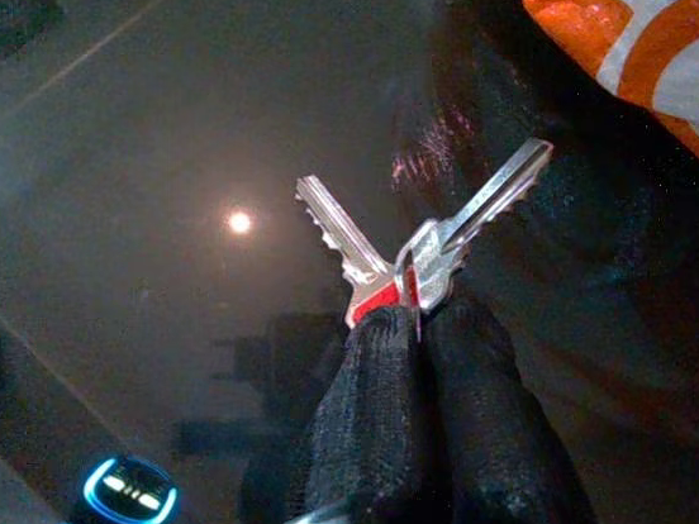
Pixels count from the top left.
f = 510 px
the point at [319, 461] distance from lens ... 61 mm
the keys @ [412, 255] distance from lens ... 113 mm
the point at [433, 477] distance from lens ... 61 mm
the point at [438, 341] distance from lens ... 82 mm
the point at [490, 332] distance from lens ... 82 mm
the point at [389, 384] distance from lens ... 68 mm
